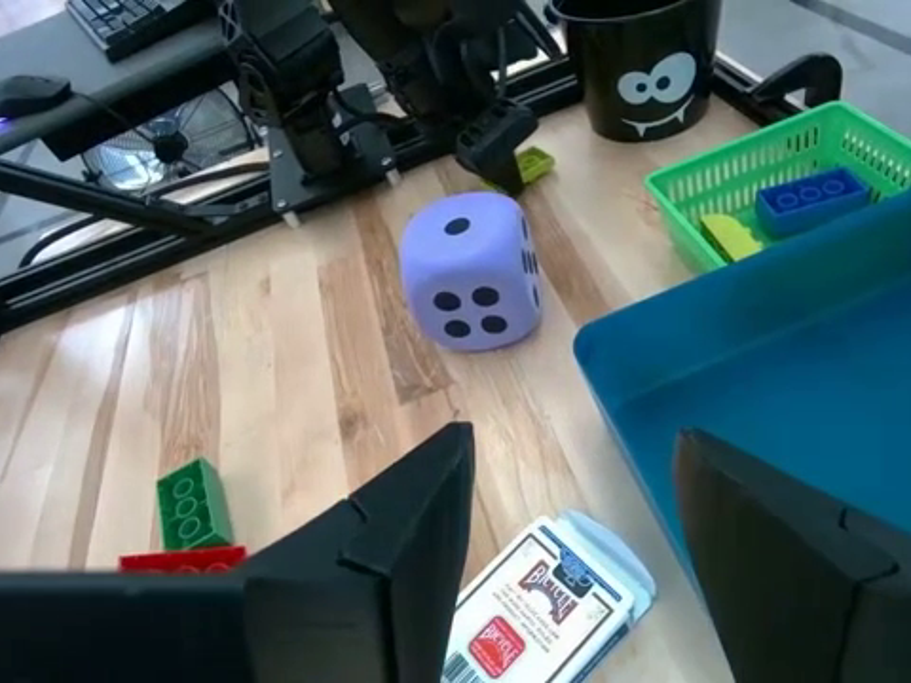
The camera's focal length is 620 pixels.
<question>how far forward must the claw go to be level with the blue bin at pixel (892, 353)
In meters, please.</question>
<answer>The gripper's remaining advance to be level with the blue bin at pixel (892, 353) is 0.230 m.</answer>
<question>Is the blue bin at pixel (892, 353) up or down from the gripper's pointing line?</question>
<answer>To aim directly at the blue bin at pixel (892, 353), the end effector must shift, in its own frame, down.</answer>
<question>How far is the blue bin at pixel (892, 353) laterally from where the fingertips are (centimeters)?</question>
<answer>To be in line with the blue bin at pixel (892, 353), the fingertips should slide 20.4 cm right.</answer>
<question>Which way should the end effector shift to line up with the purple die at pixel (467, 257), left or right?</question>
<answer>To center on the purple die at pixel (467, 257), the arm must translate left.</answer>
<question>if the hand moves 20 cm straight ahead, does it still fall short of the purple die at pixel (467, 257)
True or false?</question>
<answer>true</answer>
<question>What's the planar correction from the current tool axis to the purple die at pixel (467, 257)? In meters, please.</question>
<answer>The alignment correction needed for the purple die at pixel (467, 257) in the gripper frame is 0.040 m left and 0.026 m down.</answer>
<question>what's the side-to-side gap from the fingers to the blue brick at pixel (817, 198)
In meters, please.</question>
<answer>For the fingers to line up with the blue brick at pixel (817, 198), the hand should shift 0.192 m right.</answer>
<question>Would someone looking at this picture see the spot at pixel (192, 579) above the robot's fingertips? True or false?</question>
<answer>False.</answer>
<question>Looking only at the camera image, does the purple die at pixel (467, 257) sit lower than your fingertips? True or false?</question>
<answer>False.</answer>
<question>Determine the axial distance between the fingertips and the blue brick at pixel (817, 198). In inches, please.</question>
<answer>The blue brick at pixel (817, 198) lies ahead of the gripper tips, along the gripper axis, by 12.9 in.</answer>
